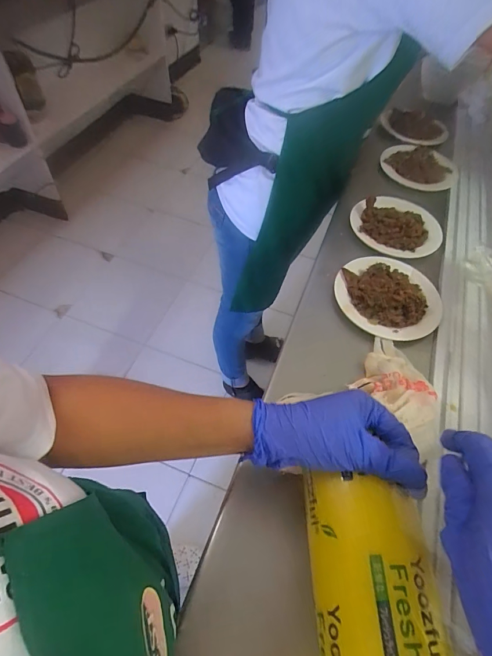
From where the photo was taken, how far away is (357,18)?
524 millimetres

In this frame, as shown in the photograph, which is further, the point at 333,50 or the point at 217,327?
the point at 217,327

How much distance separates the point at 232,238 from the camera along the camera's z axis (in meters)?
0.814

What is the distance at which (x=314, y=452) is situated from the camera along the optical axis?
0.280 meters

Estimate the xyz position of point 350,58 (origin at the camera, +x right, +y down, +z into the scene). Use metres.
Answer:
(0.159, -0.410, 0.552)

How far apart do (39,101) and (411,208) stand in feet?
6.367

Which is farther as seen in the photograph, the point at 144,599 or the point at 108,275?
the point at 108,275

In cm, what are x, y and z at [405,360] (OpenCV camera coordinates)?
(20.4, 4.1, 46.5)

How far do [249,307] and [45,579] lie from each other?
2.511ft

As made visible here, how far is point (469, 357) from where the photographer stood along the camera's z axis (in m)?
0.468

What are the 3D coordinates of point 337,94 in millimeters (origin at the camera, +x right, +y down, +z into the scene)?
(150, -384, 596)

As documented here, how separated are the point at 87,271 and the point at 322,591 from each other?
1.691 meters

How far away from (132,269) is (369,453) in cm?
165.8

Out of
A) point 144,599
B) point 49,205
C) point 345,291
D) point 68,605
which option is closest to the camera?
point 68,605

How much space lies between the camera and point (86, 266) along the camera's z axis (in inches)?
66.92

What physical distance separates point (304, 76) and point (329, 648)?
70.5 cm

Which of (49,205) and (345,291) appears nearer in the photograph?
(345,291)

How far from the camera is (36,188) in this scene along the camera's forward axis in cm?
178.9

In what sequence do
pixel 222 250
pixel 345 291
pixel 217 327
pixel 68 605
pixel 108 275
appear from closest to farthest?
pixel 68 605, pixel 345 291, pixel 222 250, pixel 217 327, pixel 108 275

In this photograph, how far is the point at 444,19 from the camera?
441mm

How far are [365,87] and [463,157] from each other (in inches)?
13.63

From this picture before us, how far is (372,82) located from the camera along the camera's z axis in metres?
0.590

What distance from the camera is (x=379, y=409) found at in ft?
0.992
